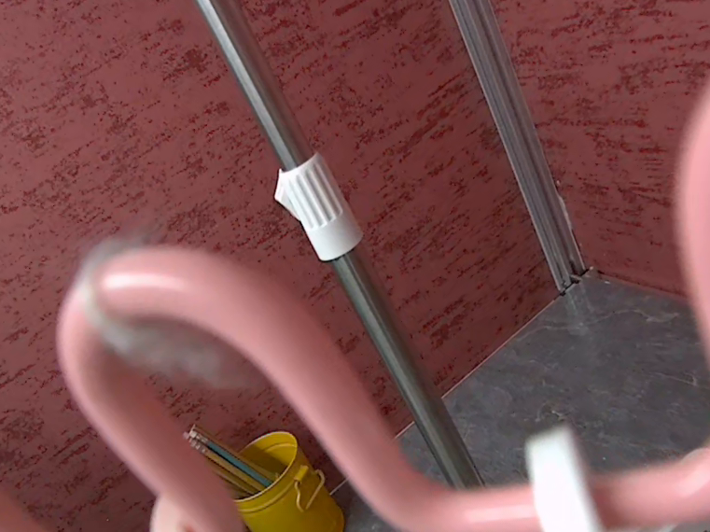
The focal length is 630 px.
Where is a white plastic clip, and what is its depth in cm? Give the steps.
Pixel: (312, 197)
Edges: (294, 168), (340, 256)
Size in the image = √((340 − 294)² + (256 − 168)²) = 99 px
Physical size ≈ 4.9 cm
Depth = focal length × physical size / size in the image = 630 × 4.9 / 99 = 31.2 cm
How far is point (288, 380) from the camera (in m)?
0.070
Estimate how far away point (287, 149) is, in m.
0.317
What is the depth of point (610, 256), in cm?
86.8
